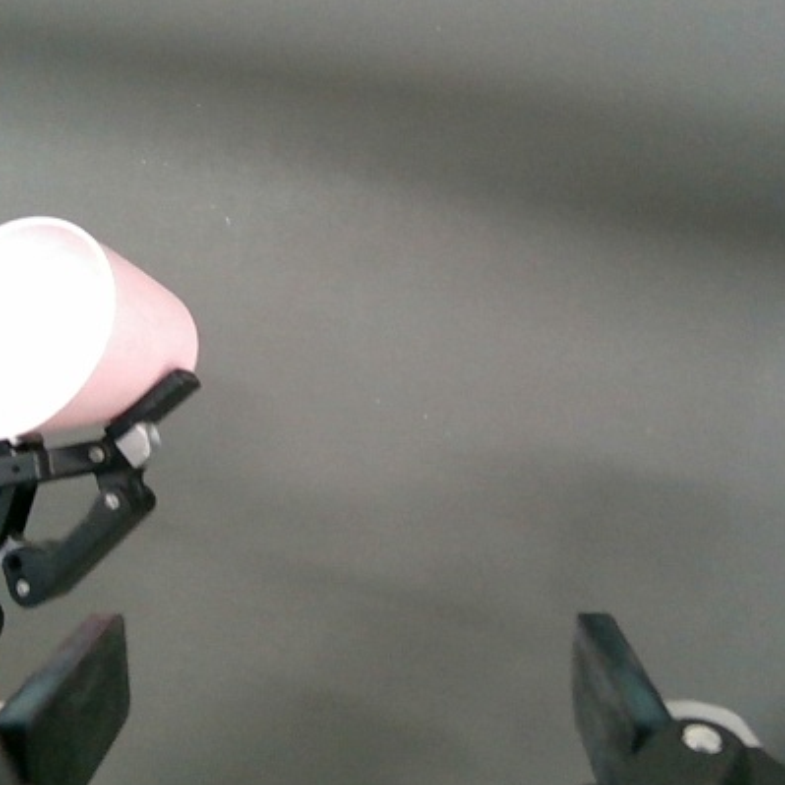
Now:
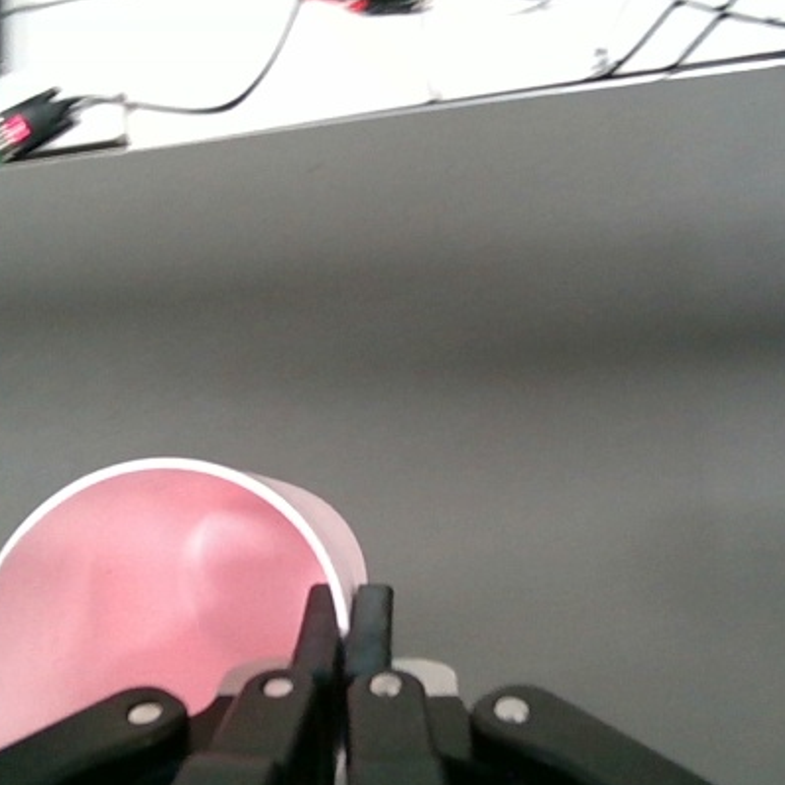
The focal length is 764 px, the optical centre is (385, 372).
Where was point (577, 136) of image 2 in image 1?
[744, 15]
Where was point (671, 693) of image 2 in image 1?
[663, 529]
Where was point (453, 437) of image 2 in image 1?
[544, 263]
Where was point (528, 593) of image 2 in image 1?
[567, 411]
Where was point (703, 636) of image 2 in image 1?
[707, 490]
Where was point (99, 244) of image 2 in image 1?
[291, 23]
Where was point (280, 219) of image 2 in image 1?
[450, 34]
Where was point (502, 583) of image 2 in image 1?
[548, 397]
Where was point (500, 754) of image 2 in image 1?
on the gripper
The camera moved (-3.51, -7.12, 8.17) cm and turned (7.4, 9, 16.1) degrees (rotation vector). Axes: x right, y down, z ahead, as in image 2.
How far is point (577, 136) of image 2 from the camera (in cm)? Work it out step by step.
Match in image 1: (744, 15)
Lens distortion: small
Corrected for the turn = (744, 15) rotated by (-7.4, -9, -16.1) degrees = (507, 82)
Shift in x = 507 - 577 = -70 px
Pixels from centre = 507 - 385 = 122 px
Depth = (focal length · move right - pixels from centre · move ahead) / shift = (764 · (-3.51) - 122 · 8.17) / (-70) = (-2681.64 - 996.74) / (-70) = -3678.38 / (-70) = 52.5 cm
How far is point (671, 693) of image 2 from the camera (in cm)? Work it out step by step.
Match in image 1: (663, 529)
Lens distortion: small
Corrected for the turn = (663, 529) rotated by (-7.4, -9, -16.1) degrees = (586, 557)
Shift in y = 557 - 693 = -136 px
Pixels from centre = 557 - 372 = 185 px
Depth = (focal length · move down - pixels from centre · move ahead) / shift = (764 · (-7.12) - 185 · 8.17) / (-136) = (-5439.68 - 1511.45) / (-136) = -6951.13 / (-136) = 51.1 cm
